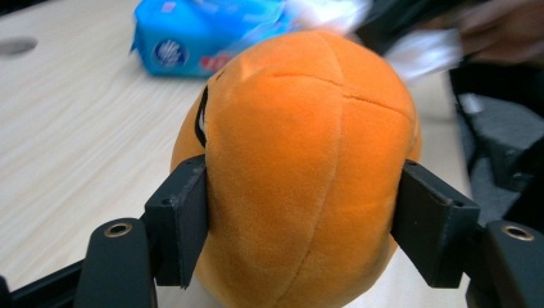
farther from camera (the blue wipes pack at (194, 34) vs the orange plush toy at (302, 168))	the blue wipes pack
farther from camera (the light wooden table at (69, 146) vs the surface at (223, 270))	the light wooden table at (69, 146)
farther from camera (the surface at (488, 190) vs the surface at (399, 126))	the surface at (488, 190)
farther from camera (the surface at (434, 200) vs the surface at (72, 195))	the surface at (72, 195)
farther from camera (the surface at (288, 125) vs the surface at (26, 30))	the surface at (26, 30)
straight-line distance the light wooden table at (69, 146) to the blue wipes pack at (194, 34)	0.154 m
